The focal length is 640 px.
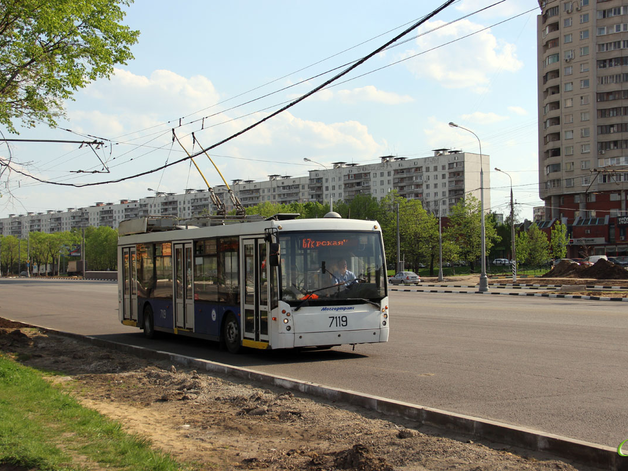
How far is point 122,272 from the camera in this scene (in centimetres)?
1761

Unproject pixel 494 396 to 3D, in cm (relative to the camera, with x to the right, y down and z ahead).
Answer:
(216, 193, 767)

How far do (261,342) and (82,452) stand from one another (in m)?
5.95

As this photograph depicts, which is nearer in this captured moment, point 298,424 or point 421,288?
point 298,424

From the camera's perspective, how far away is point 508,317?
18.5m

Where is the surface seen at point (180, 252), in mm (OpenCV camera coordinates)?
(-3025, 393, 14388)

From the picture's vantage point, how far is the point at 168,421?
7130mm

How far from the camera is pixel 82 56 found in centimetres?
1524

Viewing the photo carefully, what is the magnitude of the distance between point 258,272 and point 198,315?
8.94 ft

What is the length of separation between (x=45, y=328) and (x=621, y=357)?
14.8 m

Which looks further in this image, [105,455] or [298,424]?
[298,424]

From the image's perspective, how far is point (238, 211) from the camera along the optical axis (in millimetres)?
17113

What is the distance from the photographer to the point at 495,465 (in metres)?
5.04

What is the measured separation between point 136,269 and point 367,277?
297 inches

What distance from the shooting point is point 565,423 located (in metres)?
6.30

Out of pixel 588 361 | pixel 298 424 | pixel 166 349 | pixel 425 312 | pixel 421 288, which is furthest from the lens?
pixel 421 288

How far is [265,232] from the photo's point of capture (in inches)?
453

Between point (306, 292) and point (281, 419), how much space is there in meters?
4.34

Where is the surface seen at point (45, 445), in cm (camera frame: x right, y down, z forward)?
(-241, 189, 568)

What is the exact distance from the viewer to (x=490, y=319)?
58.0 feet

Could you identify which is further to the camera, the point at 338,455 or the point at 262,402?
the point at 262,402

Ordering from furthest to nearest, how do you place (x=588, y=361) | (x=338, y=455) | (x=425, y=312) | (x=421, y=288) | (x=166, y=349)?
(x=421, y=288), (x=425, y=312), (x=166, y=349), (x=588, y=361), (x=338, y=455)

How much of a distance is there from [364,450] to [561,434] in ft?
6.41
